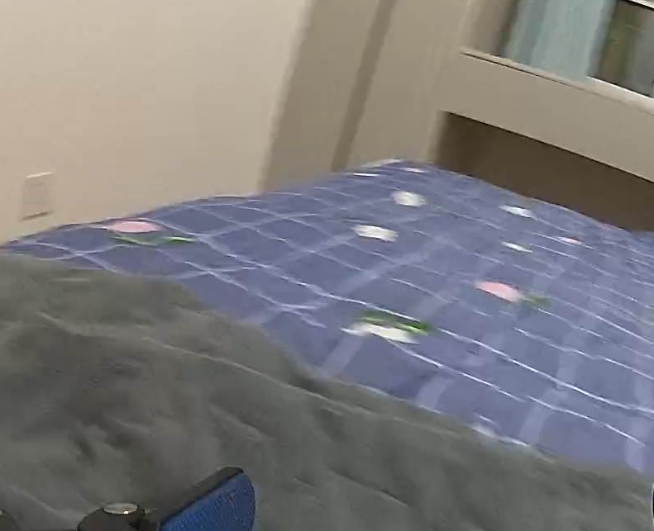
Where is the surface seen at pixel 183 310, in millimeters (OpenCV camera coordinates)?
(-77, 22, 324)

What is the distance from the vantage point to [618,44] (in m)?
2.034

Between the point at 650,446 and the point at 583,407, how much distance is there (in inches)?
2.18

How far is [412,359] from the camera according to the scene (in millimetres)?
396

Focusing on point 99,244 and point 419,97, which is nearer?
point 99,244

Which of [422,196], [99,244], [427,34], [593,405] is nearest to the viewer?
[593,405]

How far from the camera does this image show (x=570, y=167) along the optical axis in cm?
181.7

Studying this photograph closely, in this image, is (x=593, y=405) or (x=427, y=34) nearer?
(x=593, y=405)

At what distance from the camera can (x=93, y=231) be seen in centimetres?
48.1

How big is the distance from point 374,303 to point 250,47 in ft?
4.681

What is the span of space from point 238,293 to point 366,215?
34.4cm

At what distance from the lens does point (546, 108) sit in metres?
1.629

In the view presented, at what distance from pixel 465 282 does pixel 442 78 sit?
1.297 metres

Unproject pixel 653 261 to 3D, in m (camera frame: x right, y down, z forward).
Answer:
(0.563, -0.015, 0.968)

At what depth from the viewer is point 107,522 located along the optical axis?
0.087 meters

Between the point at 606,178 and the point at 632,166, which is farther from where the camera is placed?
the point at 606,178

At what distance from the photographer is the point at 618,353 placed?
50.4 cm

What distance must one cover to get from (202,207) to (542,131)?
1300 mm

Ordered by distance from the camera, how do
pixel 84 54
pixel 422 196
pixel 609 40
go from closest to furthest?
pixel 422 196, pixel 84 54, pixel 609 40

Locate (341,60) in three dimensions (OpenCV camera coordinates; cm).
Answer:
(2.5, -63.7, 185.5)

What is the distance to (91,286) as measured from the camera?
1.036ft

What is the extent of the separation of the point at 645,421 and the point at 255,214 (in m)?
0.421

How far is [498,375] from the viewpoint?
406 mm
